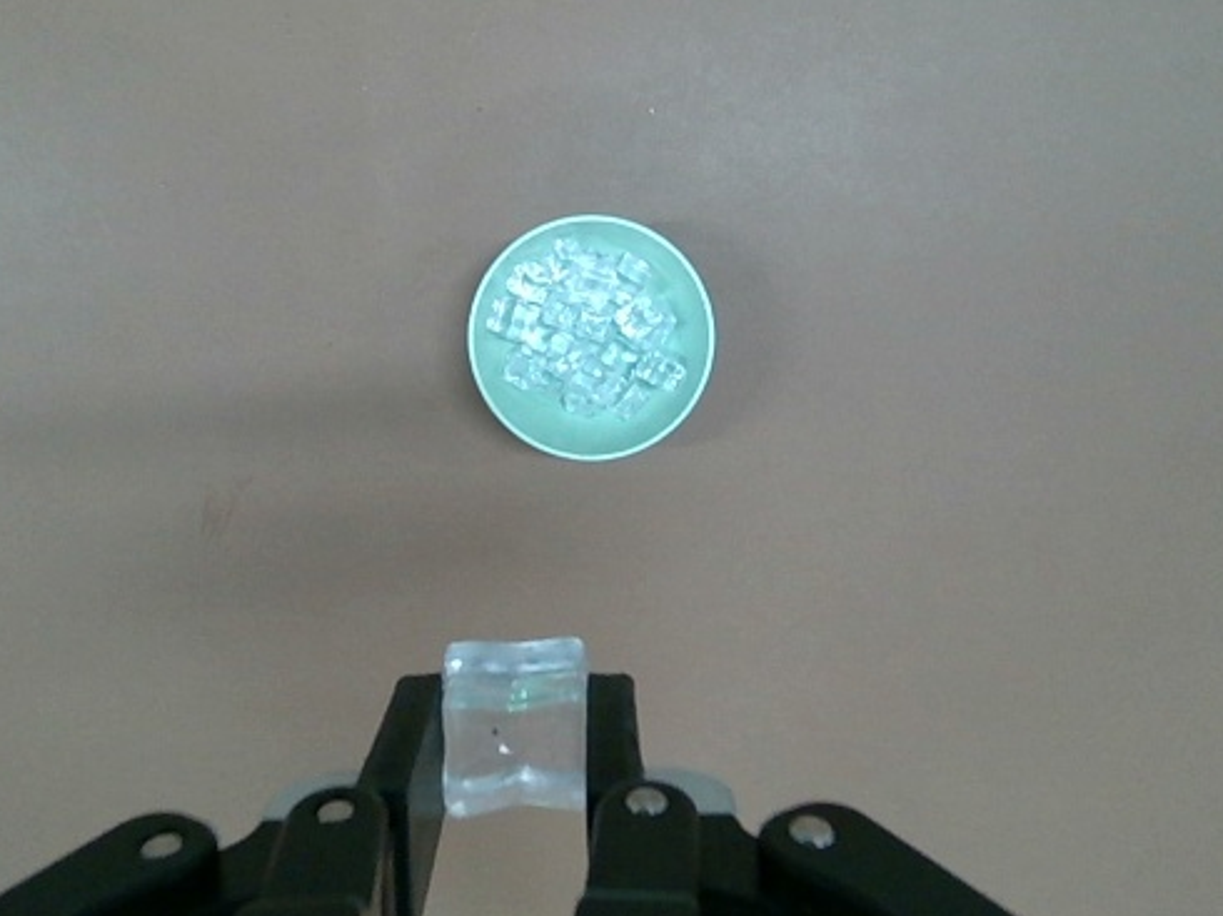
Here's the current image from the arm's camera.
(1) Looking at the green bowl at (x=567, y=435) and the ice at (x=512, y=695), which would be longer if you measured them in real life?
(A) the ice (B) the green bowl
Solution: B
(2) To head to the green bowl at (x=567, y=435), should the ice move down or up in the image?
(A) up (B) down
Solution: A
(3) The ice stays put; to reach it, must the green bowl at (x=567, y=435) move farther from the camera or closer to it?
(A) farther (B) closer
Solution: B
